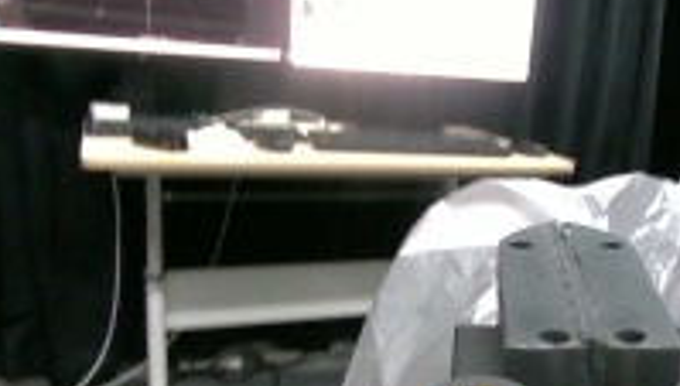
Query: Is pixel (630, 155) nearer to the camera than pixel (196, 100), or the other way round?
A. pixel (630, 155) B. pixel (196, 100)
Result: B
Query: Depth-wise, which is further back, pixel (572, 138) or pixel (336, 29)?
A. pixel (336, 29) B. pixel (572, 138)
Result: B
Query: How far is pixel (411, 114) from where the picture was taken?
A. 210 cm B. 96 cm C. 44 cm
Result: A
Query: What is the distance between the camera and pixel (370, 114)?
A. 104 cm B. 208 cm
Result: B
